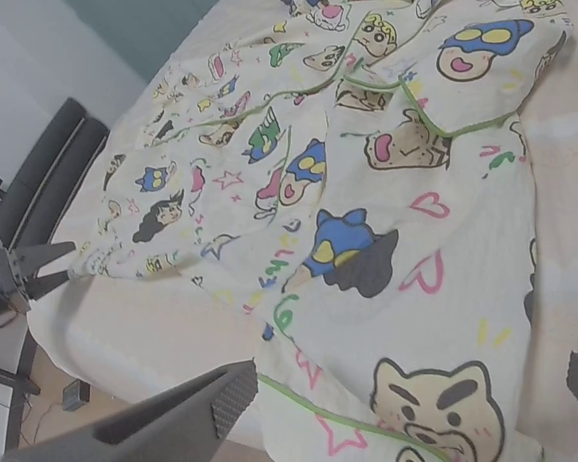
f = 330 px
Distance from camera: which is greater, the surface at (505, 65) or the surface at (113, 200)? the surface at (113, 200)
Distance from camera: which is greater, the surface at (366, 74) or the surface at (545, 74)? the surface at (366, 74)
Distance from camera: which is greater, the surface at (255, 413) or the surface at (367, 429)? the surface at (255, 413)
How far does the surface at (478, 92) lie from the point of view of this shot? 5 in
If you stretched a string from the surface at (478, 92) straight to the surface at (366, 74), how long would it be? 4 in
